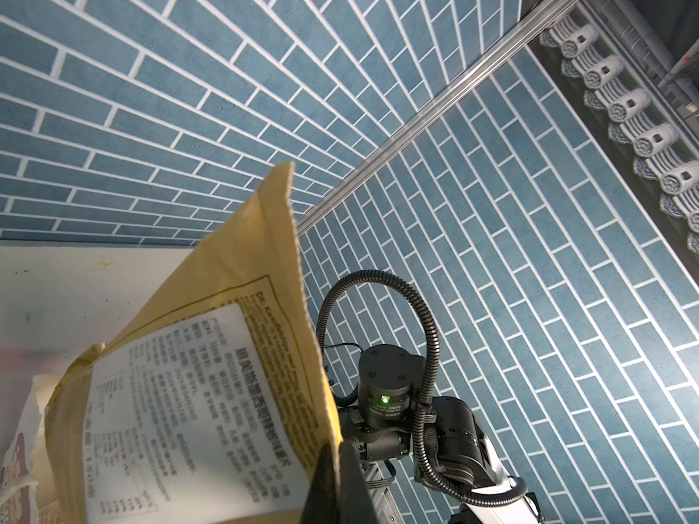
Q: Figure out whether the spot at (x=416, y=150) or the spot at (x=279, y=79) is nearer the camera. Reply in plain English.
A: That's the spot at (x=279, y=79).
Q: Report the point-to-point distance between the spot at (x=300, y=24) and the spot at (x=96, y=189). (in centimetres) Reply in plain English.
A: Just about 40.0 cm.
Q: distance from camera to the spot at (x=181, y=89)? (in centimetres) Reply in plain English.
A: The camera is 41.3 cm from the spot at (x=181, y=89).
Q: What is the distance between the camera and the spot at (x=8, y=407)? (in centimetres) Reply in plain English.
A: It's roughly 36.0 cm from the lens.
Q: Can you tell how far the spot at (x=420, y=171) is from the camera? (in centimetres) Reply in plain English.
A: 80.1 cm or so.
Q: Please report the distance between the lens and the spot at (x=96, y=189). (in centimetres) Reply in plain English.
A: It's roughly 47.4 cm from the lens.
Q: depth of the spot at (x=300, y=24)
(in centimetres) Reply in plain English.
A: The spot at (x=300, y=24) sits about 42.5 cm away.
Q: What is the true 3D distance from the spot at (x=8, y=407) to the spot at (x=416, y=150)? (in centimetres) Reply in plain English.
A: Close to 89.6 cm.
